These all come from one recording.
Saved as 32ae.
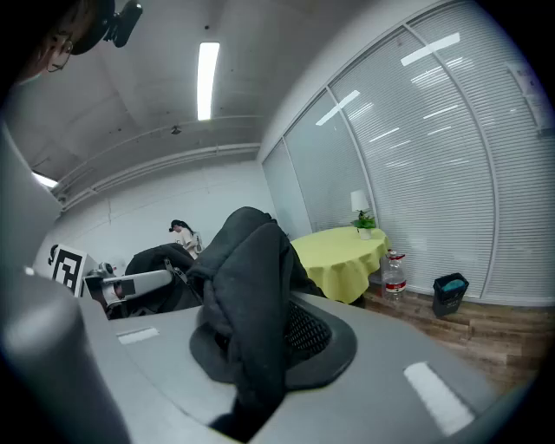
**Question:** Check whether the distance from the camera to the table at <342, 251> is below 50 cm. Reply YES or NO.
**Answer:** NO

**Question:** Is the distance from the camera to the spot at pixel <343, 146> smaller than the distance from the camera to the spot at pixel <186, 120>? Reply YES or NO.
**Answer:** YES

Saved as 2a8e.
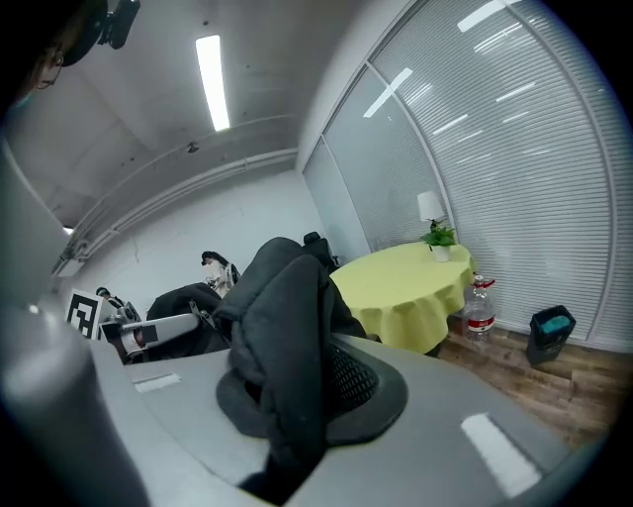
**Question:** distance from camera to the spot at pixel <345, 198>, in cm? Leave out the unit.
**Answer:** 202

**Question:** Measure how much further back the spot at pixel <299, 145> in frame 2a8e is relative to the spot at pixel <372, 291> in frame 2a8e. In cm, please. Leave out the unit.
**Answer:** 175

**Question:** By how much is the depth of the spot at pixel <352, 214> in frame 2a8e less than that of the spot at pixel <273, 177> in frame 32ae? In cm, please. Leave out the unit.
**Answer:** 87

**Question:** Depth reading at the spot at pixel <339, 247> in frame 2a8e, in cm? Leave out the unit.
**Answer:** 274

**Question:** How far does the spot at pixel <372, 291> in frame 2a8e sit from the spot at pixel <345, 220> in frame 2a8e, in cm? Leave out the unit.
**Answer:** 168

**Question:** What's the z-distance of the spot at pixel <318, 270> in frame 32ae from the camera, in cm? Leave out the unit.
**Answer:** 77

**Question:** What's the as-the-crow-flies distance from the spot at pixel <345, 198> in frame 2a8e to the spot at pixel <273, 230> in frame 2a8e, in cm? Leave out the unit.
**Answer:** 159

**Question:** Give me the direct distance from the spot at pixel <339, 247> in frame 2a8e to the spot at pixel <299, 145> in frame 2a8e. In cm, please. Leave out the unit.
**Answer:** 212

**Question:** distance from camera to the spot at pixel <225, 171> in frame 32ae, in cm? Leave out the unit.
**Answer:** 304

